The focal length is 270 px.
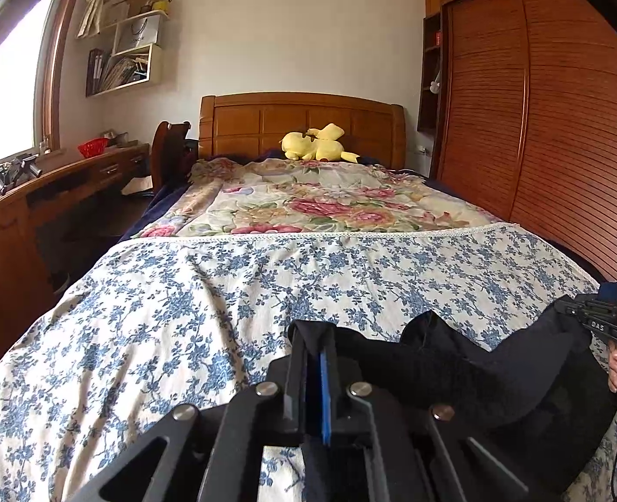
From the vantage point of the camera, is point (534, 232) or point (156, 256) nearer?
point (156, 256)

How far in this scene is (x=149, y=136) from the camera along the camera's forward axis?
159.7cm

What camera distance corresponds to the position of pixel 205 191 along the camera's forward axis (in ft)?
3.50

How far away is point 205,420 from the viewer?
0.06 m

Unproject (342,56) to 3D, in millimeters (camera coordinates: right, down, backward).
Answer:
(233, -1419, -1553)

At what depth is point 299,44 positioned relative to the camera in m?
1.48

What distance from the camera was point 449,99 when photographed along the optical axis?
1.34 meters

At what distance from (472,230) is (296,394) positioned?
2.986ft

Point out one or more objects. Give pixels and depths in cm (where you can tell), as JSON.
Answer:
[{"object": "black garment", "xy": [468, 369]}, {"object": "bed", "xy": [165, 326], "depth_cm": 37.3}]

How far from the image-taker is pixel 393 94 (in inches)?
67.69

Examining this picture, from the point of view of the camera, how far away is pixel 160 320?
0.39 meters

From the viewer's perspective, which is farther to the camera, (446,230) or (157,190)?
(157,190)

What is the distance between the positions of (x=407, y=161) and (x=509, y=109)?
108.7 centimetres

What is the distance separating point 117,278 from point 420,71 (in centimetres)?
230.0

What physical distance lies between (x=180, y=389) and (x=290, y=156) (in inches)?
57.56

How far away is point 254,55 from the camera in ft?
4.83

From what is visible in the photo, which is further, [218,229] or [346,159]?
[346,159]

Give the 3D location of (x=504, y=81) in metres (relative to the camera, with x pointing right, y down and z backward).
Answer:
(0.960, -0.867, -0.850)
